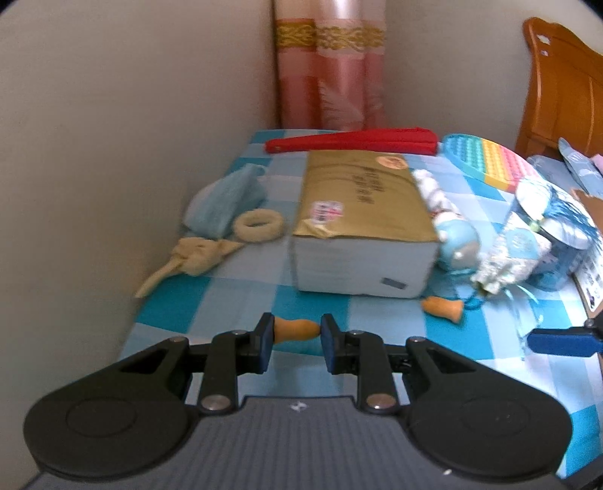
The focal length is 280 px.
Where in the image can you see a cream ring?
(258, 225)

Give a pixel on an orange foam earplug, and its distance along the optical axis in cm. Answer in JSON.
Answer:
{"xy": [296, 329], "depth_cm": 14.3}

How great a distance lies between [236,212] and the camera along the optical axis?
0.867 feet

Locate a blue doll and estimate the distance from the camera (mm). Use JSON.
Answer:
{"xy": [456, 241], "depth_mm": 195}

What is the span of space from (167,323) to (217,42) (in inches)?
12.89

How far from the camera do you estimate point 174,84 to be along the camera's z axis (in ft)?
0.69

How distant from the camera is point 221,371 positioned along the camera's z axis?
7.4 cm

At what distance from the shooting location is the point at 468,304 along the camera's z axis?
195 millimetres

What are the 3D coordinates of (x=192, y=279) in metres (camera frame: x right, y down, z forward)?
(-0.090, 0.022, 0.227)

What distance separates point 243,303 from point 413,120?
113.6 centimetres

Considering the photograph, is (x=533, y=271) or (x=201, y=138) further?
(x=201, y=138)

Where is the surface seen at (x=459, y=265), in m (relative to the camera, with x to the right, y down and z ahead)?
(0.129, 0.010, 0.200)

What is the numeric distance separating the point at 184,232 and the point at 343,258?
179mm

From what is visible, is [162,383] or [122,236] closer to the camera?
[162,383]

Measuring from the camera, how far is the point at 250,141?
0.45 meters

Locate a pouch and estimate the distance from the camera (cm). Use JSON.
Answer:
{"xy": [516, 253], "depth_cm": 17.3}

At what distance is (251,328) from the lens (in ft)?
0.63

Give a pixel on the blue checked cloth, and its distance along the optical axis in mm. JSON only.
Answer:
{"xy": [245, 298], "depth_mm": 212}

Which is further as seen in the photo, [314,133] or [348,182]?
[314,133]

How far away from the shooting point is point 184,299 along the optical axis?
0.694ft

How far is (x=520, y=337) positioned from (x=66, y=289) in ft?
1.07

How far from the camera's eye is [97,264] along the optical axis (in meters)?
0.16

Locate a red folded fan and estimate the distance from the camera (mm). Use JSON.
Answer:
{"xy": [354, 141], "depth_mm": 399}
